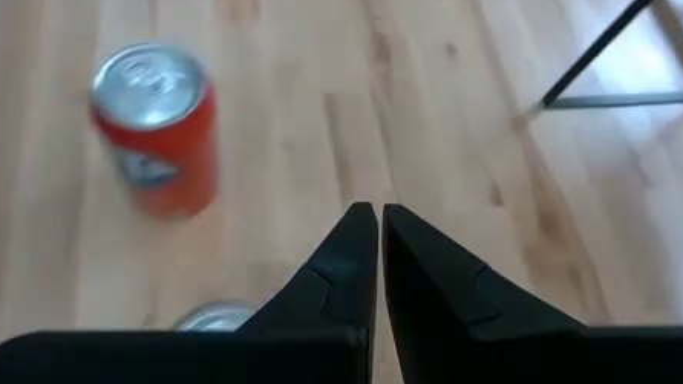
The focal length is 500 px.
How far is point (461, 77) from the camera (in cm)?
44.6
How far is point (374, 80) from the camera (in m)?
0.427
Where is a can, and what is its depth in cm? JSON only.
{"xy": [152, 112], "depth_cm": 24.4}
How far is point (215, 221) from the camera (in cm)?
34.5
